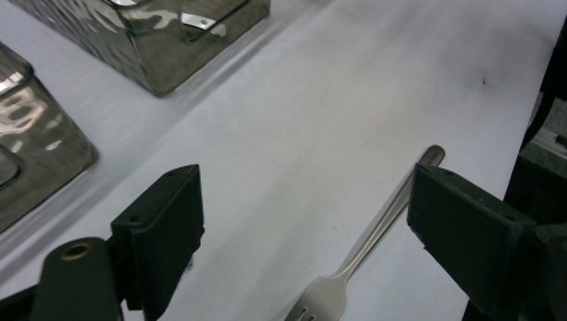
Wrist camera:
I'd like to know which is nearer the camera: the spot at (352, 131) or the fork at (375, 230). That would be the fork at (375, 230).
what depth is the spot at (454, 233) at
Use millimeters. I'd estimate 79 millimeters.
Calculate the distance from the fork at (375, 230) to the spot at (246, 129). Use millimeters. About 116 millimeters apart.
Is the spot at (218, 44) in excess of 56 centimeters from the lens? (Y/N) N
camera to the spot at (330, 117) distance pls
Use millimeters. Looks like 231 millimeters.
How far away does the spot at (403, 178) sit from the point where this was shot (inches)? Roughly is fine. About 8 inches from the camera.
